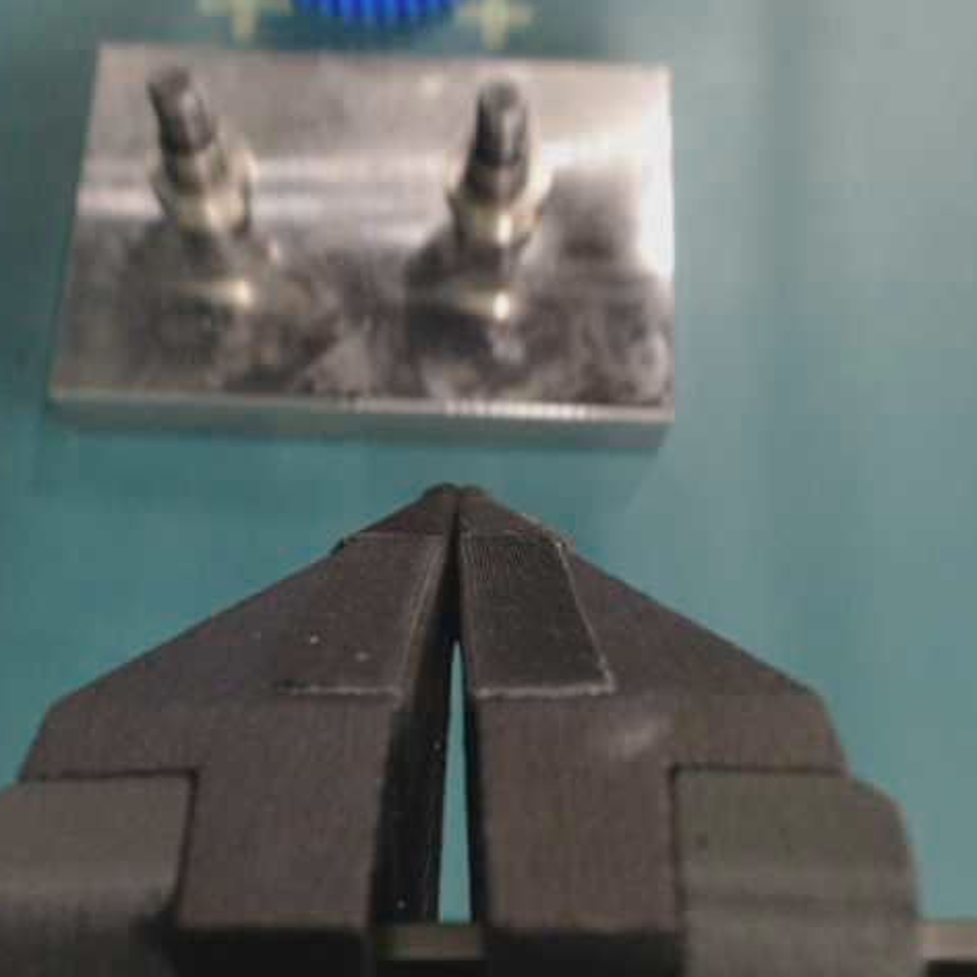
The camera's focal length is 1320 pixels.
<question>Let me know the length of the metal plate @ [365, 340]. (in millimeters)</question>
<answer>146</answer>
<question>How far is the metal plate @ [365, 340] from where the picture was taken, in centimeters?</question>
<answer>31.4</answer>
